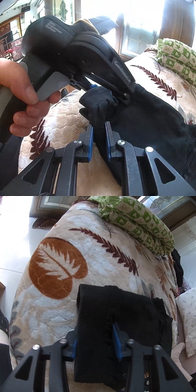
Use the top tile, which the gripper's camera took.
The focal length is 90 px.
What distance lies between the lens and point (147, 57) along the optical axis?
42.2 cm

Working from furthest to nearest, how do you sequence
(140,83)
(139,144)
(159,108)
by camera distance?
(140,83) → (159,108) → (139,144)

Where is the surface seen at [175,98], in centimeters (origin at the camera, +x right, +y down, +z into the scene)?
(24.1, -0.1, 21.6)

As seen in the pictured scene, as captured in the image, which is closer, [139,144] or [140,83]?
[139,144]

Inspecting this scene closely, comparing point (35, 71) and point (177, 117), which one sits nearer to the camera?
point (35, 71)

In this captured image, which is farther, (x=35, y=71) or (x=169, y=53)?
(x=169, y=53)

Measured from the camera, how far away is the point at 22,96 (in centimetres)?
6.0

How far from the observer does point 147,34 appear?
0.81m

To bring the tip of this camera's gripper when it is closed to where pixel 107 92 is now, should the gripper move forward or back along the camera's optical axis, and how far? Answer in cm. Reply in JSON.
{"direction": "forward", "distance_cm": 4.0}

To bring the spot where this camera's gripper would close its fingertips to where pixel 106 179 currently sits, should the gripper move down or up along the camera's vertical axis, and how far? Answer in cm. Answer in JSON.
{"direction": "down", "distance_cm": 7.9}

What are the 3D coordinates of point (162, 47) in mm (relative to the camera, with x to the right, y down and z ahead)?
(275, -218, 280)

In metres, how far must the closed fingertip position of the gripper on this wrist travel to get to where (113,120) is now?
0.04

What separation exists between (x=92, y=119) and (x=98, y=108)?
0.02 meters

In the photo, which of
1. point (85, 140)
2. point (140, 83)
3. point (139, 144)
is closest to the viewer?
point (85, 140)

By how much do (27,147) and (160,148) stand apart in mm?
250

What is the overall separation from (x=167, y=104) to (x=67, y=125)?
0.689ft

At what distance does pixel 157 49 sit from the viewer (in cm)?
34.7

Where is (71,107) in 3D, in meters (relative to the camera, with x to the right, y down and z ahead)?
(-0.058, 0.020, 0.195)

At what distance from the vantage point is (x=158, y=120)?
0.487 ft

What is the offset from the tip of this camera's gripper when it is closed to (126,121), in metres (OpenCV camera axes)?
(0.051, 0.001, 0.030)

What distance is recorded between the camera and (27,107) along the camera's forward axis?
0.243 feet

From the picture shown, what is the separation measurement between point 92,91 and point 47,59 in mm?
105

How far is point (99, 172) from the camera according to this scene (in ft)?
0.35

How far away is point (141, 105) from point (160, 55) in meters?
0.36

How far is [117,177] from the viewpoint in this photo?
0.304 ft

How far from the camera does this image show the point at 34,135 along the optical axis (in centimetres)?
14.6

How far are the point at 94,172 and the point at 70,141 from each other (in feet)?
0.22
